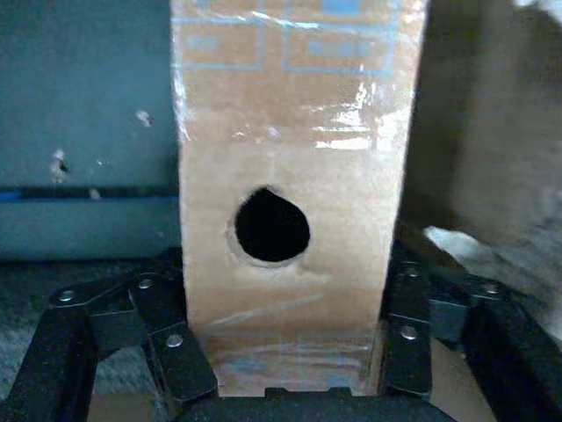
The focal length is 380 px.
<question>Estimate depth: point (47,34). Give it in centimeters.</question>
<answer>About 18.7 centimeters</answer>
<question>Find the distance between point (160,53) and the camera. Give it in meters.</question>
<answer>About 0.196 meters</answer>
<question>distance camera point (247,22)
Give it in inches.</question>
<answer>About 3.2 inches</answer>
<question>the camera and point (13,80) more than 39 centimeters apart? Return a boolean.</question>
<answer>False</answer>
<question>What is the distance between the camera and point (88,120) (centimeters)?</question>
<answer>About 20.1 centimeters</answer>
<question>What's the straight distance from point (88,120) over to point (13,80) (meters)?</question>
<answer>About 0.040 meters</answer>
